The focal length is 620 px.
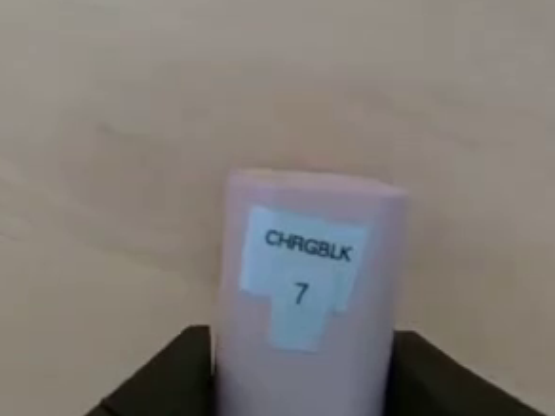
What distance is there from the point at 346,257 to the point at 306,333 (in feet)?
0.04

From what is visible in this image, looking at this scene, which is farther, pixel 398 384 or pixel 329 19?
pixel 329 19

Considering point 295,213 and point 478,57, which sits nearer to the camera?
point 295,213

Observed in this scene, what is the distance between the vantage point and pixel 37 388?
0.13 m

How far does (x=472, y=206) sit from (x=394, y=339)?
46mm

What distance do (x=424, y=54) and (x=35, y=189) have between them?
85mm

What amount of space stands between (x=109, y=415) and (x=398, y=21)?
3.76 inches

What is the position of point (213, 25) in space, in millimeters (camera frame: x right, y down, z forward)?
(-13, -37, 127)

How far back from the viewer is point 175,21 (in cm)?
12.6

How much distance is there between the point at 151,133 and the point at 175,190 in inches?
0.51

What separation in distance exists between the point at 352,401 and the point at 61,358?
7.4 centimetres

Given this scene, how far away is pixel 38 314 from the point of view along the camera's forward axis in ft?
0.43

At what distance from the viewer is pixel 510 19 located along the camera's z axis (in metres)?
0.13

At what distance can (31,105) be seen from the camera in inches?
5.00

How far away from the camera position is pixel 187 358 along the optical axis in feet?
0.29

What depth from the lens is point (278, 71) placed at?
0.420ft

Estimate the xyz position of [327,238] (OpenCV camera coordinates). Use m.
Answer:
(0.007, 0.004, 0.087)

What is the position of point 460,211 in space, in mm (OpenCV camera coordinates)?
(38, 1, 132)

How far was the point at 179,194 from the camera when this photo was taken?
13.0 cm

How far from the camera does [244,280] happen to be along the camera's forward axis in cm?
8.9

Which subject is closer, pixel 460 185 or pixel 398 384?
pixel 398 384
